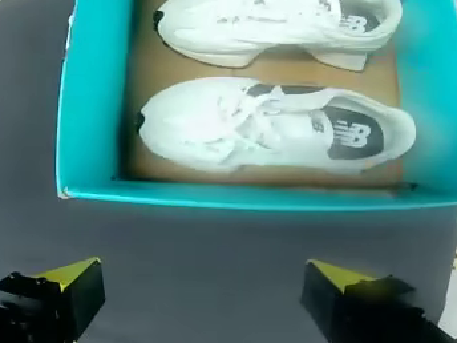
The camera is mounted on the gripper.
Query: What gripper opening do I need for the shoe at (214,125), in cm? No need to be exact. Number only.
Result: 8
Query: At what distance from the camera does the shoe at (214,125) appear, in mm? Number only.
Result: 256
